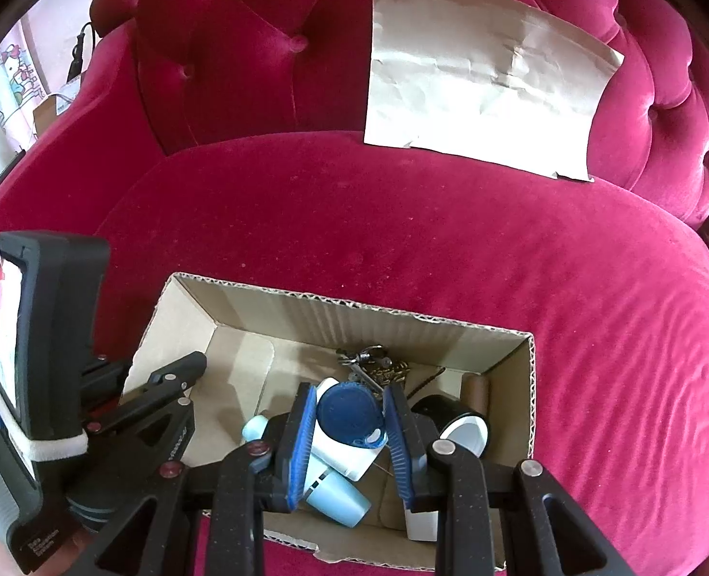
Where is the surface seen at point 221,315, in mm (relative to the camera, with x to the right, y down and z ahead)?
(-95, 18, 196)

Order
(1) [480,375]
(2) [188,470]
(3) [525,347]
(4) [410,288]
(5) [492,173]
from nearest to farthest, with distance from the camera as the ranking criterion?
(2) [188,470]
(3) [525,347]
(1) [480,375]
(4) [410,288]
(5) [492,173]

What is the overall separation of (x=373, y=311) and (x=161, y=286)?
0.705ft

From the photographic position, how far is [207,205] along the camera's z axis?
294 millimetres

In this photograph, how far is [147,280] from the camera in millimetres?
244

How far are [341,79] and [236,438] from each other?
0.408m

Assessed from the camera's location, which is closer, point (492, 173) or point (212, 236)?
point (212, 236)

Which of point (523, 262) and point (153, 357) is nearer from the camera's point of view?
point (153, 357)

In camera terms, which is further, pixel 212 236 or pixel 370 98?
pixel 370 98

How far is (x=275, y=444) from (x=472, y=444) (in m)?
0.105

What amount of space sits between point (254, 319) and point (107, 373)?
0.341 feet

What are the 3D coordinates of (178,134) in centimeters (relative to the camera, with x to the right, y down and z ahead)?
(-30.2, -27.6, 39.8)

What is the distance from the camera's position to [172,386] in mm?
134

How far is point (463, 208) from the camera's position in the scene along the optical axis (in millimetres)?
263

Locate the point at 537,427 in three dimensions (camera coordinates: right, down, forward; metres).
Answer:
(0.129, 0.095, 0.162)

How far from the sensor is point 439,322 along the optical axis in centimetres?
13.7

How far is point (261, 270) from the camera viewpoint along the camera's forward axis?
23.9 centimetres

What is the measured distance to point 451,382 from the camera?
0.180 metres

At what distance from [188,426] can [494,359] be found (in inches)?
6.72

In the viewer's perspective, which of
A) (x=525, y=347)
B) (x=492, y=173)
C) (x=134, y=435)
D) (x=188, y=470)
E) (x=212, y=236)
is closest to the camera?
(x=188, y=470)

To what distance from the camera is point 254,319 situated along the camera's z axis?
0.188 m

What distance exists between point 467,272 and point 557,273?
9.2 centimetres

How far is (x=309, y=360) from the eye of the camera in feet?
0.640
